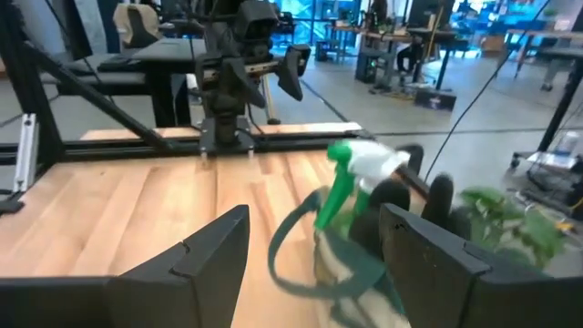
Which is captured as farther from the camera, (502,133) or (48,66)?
(502,133)

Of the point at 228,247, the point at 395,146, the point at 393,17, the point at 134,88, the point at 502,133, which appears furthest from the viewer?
the point at 393,17

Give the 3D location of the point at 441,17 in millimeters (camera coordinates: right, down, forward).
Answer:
(1997, -1940, 3853)

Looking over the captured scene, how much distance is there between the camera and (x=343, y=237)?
9.14 inches

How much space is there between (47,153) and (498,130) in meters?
3.962

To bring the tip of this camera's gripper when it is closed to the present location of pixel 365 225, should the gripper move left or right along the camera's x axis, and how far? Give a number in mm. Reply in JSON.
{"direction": "right", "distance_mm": 45}

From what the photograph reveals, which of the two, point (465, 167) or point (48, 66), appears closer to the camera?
point (48, 66)

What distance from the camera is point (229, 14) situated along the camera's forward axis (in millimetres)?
443

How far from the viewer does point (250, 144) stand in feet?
2.261

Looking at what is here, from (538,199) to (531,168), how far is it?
44.9 cm

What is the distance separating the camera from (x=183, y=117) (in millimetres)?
1226

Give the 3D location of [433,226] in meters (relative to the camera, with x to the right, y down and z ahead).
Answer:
(0.042, 0.018, 0.085)

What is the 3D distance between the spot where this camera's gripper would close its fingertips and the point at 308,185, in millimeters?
481

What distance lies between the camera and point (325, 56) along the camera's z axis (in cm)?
590.6

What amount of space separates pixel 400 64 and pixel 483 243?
4.941 meters

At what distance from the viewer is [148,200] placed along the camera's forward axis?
51.8cm

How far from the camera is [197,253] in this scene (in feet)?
0.219

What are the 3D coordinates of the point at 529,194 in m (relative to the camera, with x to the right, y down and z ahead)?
(1.742, 0.211, 2.121)

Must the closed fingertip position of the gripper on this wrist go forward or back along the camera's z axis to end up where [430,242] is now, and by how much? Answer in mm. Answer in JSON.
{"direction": "back", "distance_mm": 35}

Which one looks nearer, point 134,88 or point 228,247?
point 228,247

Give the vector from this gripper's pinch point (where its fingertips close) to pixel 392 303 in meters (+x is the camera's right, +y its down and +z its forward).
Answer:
(0.060, 0.077, 0.094)

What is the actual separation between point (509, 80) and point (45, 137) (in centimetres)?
659.1

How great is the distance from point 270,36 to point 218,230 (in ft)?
1.382

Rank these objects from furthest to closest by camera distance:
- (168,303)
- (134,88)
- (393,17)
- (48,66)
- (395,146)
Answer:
(393,17)
(395,146)
(134,88)
(48,66)
(168,303)

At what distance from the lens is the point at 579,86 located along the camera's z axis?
7.931 feet

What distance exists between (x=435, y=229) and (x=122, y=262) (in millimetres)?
421

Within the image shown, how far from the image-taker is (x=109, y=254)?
0.403 metres
